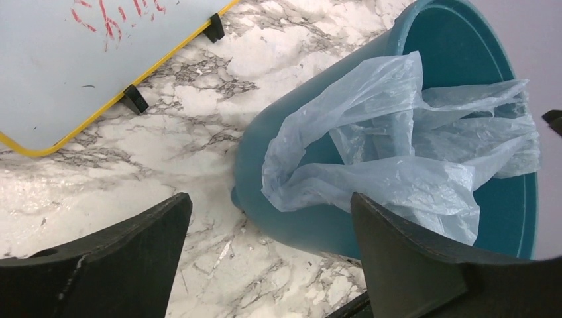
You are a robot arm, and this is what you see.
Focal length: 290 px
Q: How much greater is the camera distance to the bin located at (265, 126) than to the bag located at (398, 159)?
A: 15.6cm
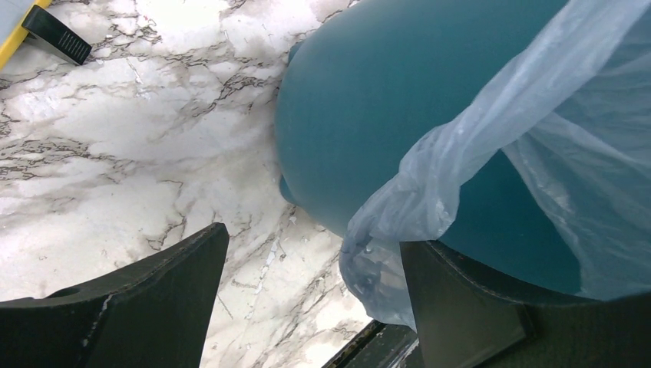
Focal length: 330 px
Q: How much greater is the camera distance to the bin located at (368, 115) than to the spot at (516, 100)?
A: 5.9cm
